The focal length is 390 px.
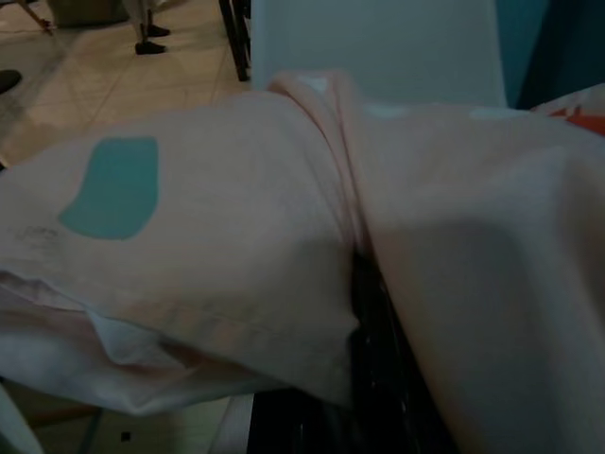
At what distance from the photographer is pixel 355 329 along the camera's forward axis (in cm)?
6.8

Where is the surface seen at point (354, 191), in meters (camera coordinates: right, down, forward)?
(0.012, -0.008, 0.092)

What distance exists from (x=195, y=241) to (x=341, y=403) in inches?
1.55

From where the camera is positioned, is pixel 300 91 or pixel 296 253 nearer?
pixel 296 253

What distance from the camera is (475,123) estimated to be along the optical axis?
0.094 m

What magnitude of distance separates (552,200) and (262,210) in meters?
0.056

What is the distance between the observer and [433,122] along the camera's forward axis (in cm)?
10.1

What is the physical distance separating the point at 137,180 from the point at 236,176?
22 mm

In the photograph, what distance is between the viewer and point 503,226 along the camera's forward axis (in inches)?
2.75

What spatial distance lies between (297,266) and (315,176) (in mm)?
29

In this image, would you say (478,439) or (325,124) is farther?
(325,124)

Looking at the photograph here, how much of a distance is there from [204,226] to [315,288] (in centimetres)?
2.6

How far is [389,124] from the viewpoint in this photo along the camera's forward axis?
10.1 cm

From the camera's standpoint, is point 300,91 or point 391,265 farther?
point 300,91

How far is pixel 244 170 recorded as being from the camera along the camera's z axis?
3.60 inches

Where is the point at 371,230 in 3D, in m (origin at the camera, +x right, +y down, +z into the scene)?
(0.014, 0.001, 0.083)

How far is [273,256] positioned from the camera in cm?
7.3

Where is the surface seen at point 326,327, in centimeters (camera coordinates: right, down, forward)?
(0.4, 1.7, 6.6)

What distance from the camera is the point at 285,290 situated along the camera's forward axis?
0.069 meters

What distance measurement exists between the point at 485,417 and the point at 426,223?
3.5 cm

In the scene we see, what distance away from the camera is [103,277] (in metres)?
0.070
